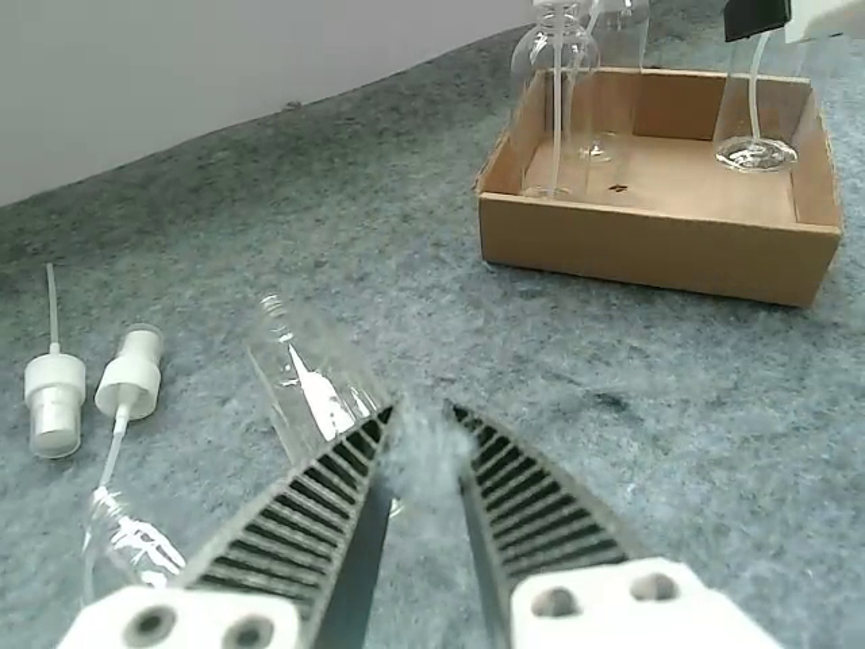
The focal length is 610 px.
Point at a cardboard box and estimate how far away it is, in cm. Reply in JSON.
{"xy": [692, 223], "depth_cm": 25.8}
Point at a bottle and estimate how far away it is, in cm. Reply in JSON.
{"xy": [554, 61], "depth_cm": 28.0}
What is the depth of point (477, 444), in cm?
11.7
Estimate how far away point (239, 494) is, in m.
0.229
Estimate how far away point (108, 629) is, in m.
0.074
